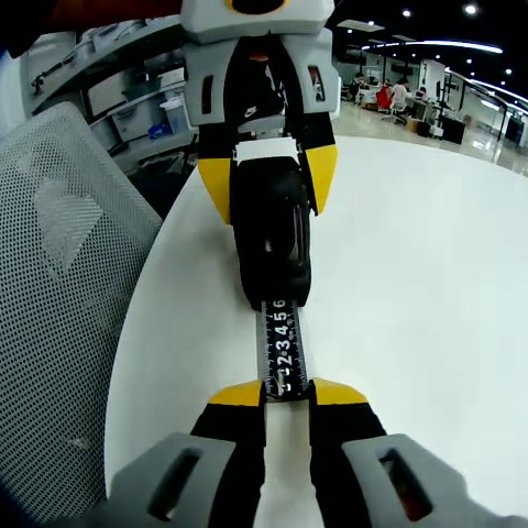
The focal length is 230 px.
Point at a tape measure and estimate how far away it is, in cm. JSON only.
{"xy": [284, 376], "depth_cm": 11.4}
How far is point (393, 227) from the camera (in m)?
0.22
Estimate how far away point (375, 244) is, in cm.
20.5
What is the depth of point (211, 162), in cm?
12.5
